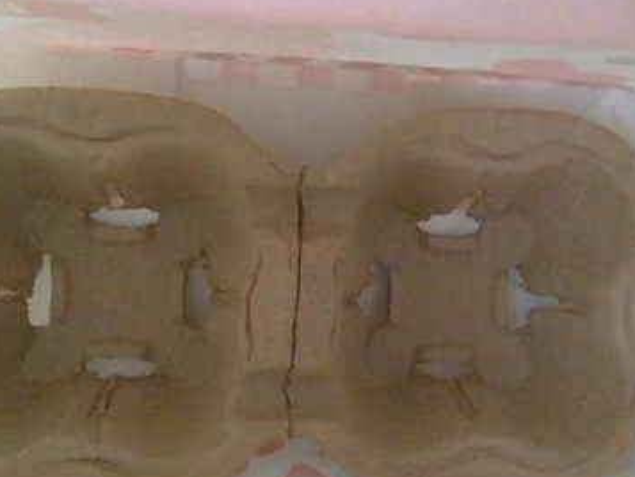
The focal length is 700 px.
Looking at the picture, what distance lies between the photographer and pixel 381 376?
0.731 ft

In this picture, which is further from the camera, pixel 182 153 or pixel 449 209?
pixel 449 209

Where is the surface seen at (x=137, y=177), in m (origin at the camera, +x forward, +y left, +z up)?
(0.202, 0.051, 0.017)

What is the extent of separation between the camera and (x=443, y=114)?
19.7 cm

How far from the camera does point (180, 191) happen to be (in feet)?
0.69

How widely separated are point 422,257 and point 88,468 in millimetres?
124

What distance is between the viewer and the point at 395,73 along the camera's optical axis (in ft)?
0.72

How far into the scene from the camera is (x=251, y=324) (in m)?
0.19

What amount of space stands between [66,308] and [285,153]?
0.09 m

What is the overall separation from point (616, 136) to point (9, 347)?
18.9 centimetres

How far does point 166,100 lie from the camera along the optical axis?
0.610ft

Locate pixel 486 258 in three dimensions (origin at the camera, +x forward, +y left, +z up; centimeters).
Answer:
(24.0, -5.8, -0.7)

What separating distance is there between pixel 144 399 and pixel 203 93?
9.1 centimetres

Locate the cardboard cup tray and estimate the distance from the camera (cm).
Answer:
[280,303], 18.5 cm

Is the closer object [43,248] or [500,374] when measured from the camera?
[43,248]

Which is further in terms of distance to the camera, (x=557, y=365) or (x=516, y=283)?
(x=516, y=283)

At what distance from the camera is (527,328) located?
241 millimetres

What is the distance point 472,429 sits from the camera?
0.20m
